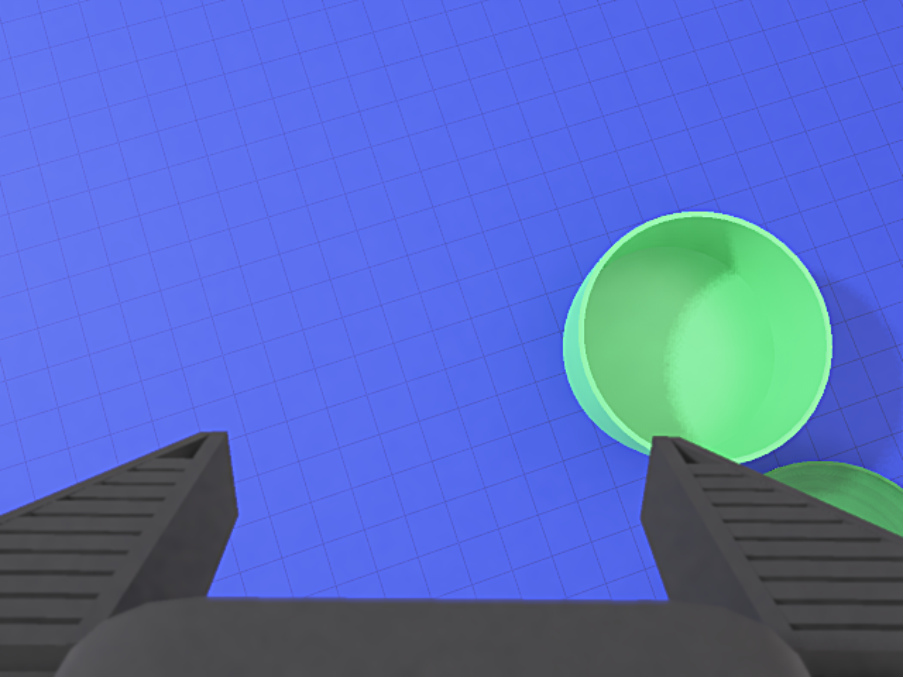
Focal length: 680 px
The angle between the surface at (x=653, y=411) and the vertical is 90 degrees.
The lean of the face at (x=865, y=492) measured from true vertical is 68 degrees.
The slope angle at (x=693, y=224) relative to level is 89 degrees.
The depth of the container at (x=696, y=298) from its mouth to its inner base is 0.046 m.
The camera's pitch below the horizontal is 81 degrees.
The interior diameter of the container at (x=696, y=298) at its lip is 0.122 m.
